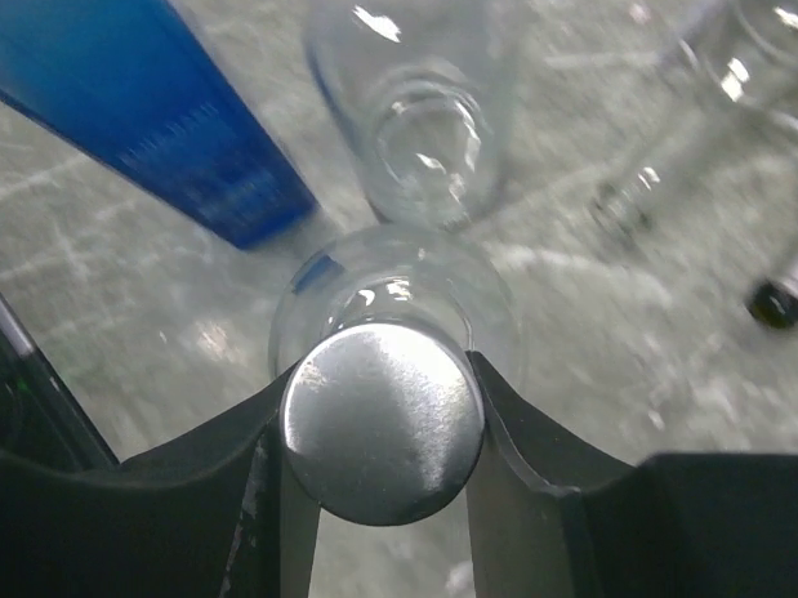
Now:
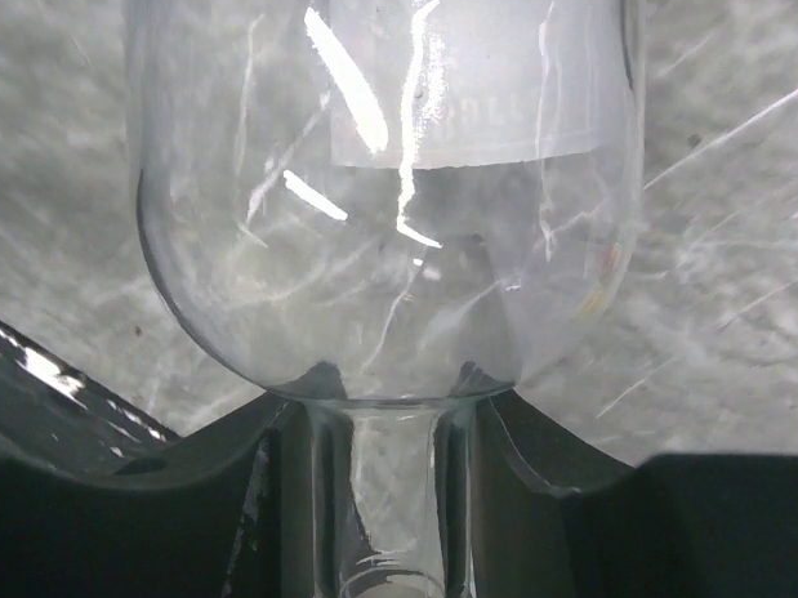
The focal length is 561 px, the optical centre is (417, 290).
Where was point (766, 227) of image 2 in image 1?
out of view
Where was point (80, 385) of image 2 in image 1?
out of view
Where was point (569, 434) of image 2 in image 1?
on the gripper
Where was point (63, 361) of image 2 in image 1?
out of view
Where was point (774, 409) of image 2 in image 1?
out of view
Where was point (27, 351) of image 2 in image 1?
out of view
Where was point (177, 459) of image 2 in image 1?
on the gripper
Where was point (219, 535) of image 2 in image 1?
on the gripper
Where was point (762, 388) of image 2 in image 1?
out of view
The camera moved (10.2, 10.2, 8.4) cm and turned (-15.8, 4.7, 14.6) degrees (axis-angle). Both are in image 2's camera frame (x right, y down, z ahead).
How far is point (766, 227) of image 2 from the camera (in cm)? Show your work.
Match in image 1: out of view, so can't triangulate
Depth: about 25.8 cm
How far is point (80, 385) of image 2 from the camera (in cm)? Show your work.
Match in image 1: out of view, so can't triangulate
Depth: about 26.6 cm
